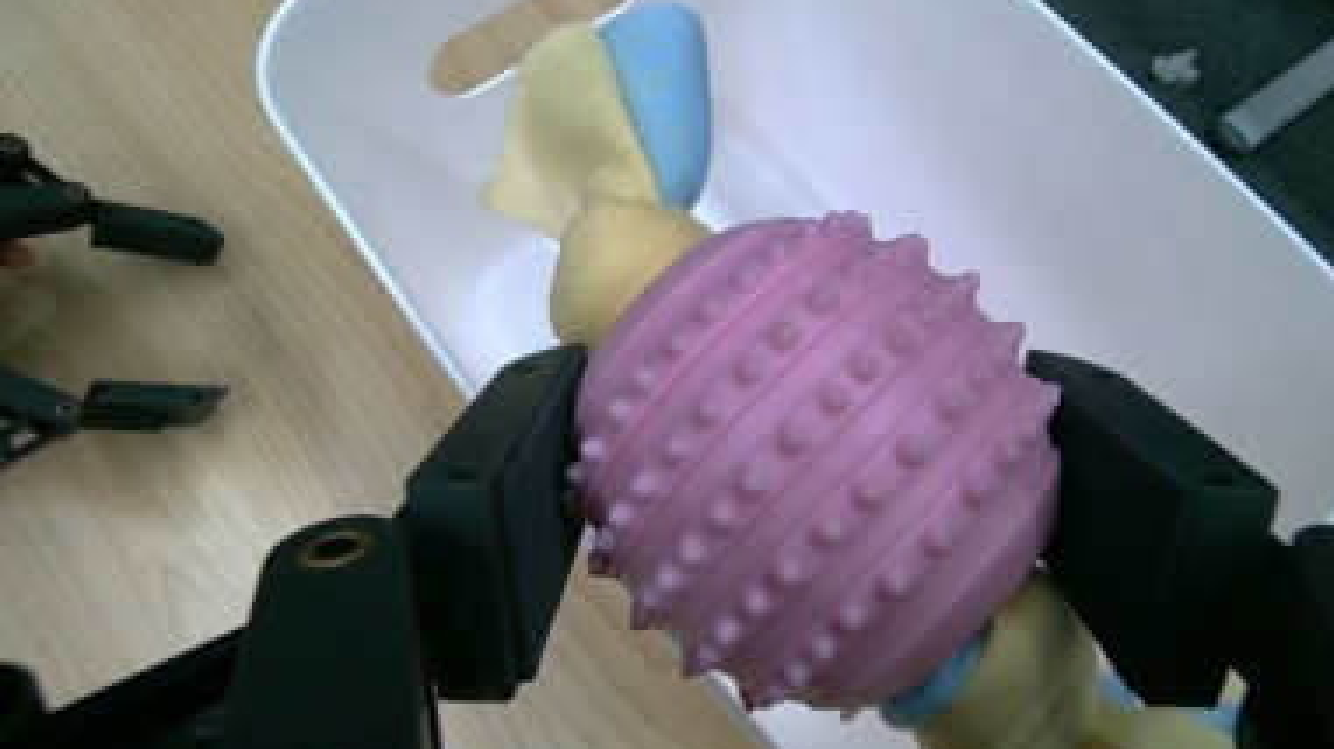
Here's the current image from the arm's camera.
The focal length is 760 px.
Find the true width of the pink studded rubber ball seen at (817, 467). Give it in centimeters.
About 5.0 cm.
